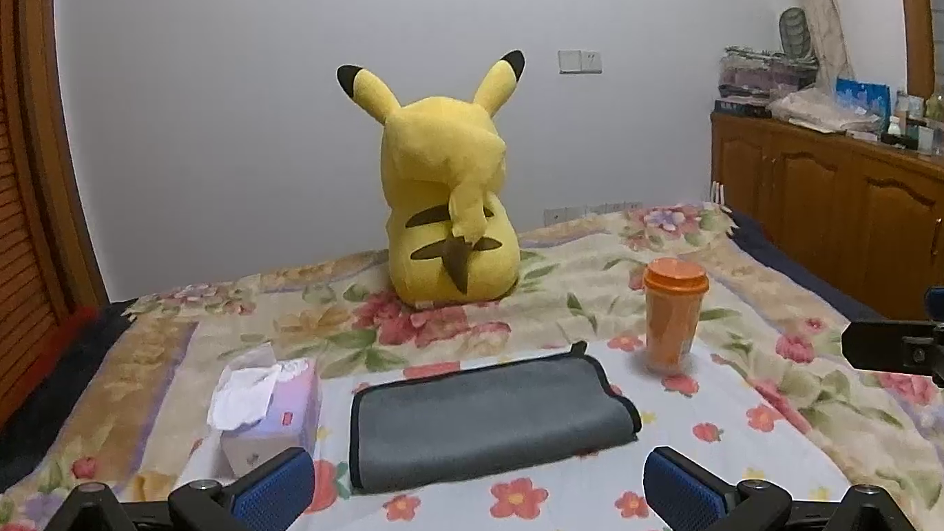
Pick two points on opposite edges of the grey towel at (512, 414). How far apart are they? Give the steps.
Actual span ≈ 30.1 cm
Edge pixels: (348, 449), (616, 392)
Span in the image = √((616 − 348)² + (449 − 392)²) = 274 px
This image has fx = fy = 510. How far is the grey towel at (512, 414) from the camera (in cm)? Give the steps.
Depth = focal length × actual span / span in the image = 510 × 30.1 / 274 = 56.0 cm
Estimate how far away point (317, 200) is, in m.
1.708
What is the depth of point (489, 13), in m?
1.538
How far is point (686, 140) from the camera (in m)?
1.879
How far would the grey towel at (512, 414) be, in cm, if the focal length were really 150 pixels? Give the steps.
Depth = focal length × actual span / span in the image = 150 × 30.1 / 274 = 16.5 cm
